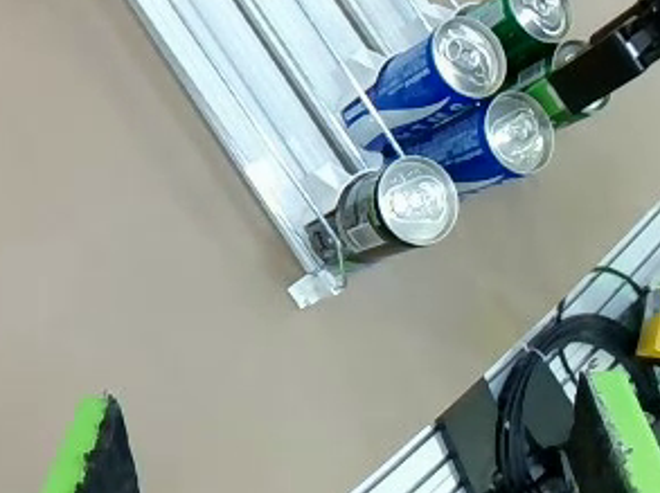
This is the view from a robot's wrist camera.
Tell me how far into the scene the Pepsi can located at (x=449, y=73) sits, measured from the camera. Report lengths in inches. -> 18.4 inches
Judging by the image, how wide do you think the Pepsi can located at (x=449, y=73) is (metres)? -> 0.050 metres
